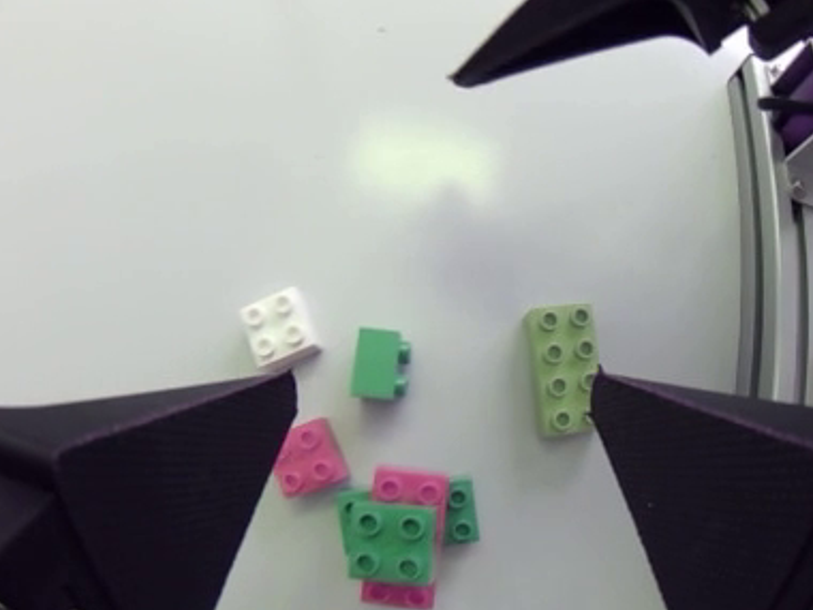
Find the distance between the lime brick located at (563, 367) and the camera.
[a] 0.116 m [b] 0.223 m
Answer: [b] 0.223 m
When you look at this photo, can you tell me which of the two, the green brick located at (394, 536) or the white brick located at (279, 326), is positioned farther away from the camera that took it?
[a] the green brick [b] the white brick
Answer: [b] the white brick
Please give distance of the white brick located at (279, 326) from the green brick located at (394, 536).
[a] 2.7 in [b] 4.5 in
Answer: [b] 4.5 in
